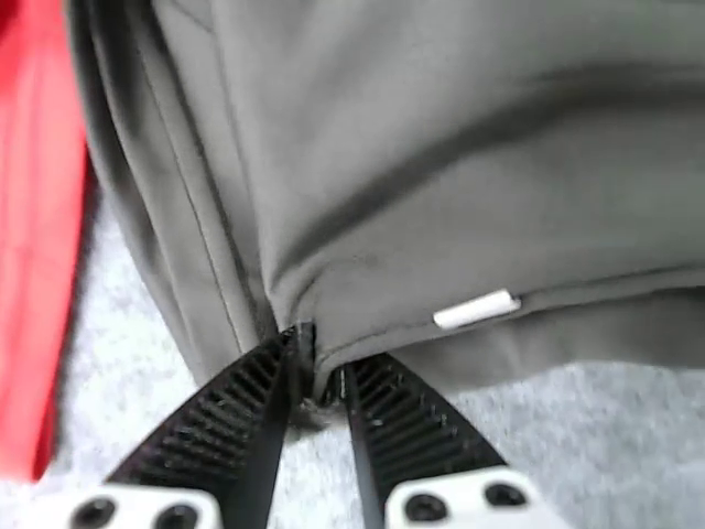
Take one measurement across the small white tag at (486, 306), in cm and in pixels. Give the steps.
Real span ≈ 2.3 cm
Edges: (435, 324), (516, 297)
Apparent span = sqrt((516 - 435)^2 + (324 - 297)^2) = 85 px
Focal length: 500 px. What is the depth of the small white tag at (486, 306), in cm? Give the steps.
Depth = focal length * real span / apparent span = 500 * 2.3 / 85 = 13.5 cm
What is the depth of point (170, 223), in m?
0.15
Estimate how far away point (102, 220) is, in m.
0.14
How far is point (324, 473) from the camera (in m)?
0.15
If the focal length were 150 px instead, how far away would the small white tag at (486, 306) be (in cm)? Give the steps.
Depth = focal length * real span / apparent span = 150 * 2.3 / 85 = 4.1 cm
